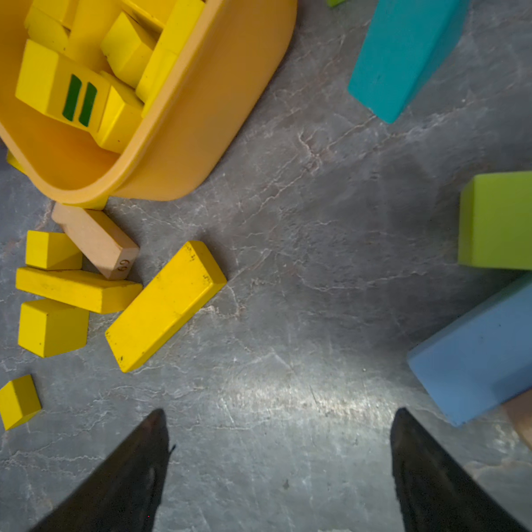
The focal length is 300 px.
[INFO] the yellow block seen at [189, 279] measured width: 32 mm
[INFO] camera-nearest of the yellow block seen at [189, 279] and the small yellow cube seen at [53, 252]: the yellow block
